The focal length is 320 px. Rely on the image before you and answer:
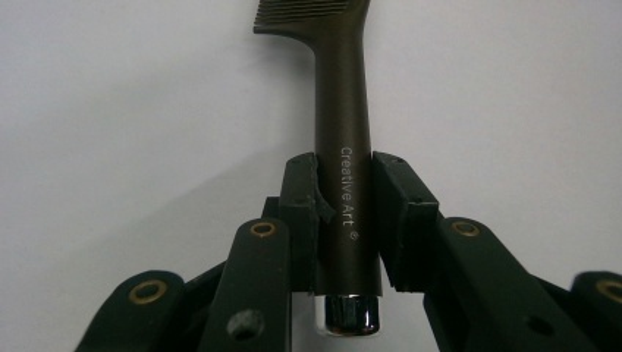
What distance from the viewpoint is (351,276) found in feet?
0.258

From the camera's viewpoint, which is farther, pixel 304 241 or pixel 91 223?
pixel 91 223

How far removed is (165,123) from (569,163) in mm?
186

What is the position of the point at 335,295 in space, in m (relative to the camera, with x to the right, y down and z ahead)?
(0.006, 0.029, 0.078)

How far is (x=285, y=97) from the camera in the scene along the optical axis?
138 mm

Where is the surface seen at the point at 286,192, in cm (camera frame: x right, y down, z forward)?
(-0.6, 0.4, 7.9)

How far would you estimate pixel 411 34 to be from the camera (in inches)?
6.55

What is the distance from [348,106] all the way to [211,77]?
71 mm

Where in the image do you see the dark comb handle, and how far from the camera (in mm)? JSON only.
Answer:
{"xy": [344, 182], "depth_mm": 85}

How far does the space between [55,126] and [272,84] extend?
0.083 metres

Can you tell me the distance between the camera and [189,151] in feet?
0.399

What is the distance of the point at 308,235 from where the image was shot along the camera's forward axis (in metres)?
0.074

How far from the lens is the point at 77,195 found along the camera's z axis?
108 mm

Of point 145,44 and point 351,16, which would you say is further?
point 145,44

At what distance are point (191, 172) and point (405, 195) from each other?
0.081 metres

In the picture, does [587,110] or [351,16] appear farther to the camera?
[587,110]

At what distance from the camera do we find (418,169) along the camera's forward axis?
0.451ft

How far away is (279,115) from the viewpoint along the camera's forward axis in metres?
0.134
